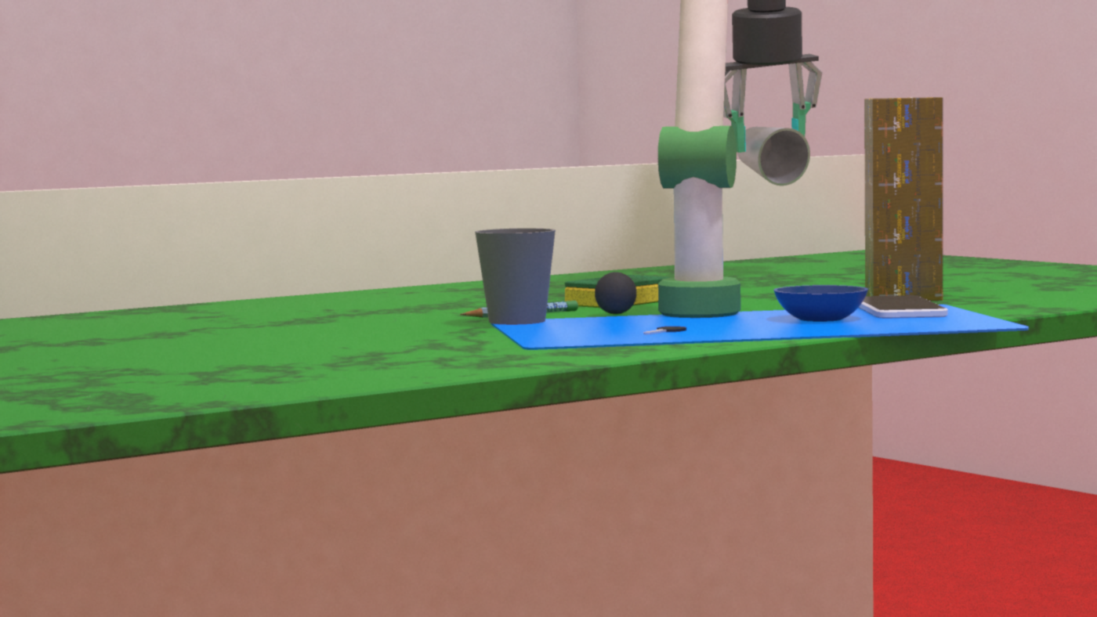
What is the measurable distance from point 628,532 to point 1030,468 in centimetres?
224.7

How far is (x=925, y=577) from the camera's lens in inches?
149.45

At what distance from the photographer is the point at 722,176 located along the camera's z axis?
2.003 meters

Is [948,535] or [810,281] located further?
[948,535]

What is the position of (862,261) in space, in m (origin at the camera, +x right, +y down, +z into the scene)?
(0.413, -0.062, 2.690)

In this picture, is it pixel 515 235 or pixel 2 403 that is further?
pixel 515 235

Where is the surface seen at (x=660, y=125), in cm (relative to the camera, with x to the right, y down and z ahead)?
(30.8, -50.4, 563.1)

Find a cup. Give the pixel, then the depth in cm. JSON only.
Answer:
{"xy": [776, 153], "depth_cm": 250.9}

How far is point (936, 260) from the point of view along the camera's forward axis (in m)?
2.148

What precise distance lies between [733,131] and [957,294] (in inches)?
14.03

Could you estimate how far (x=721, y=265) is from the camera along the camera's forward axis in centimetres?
203.2

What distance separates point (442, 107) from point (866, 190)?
11.502ft

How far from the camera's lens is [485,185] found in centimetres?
250.7

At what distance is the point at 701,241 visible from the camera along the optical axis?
201.7 cm

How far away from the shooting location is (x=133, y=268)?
224.6 centimetres

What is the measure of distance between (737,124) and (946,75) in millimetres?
2476

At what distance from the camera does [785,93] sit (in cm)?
523.0

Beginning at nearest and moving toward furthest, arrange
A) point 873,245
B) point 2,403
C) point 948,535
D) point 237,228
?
point 2,403 < point 873,245 < point 237,228 < point 948,535
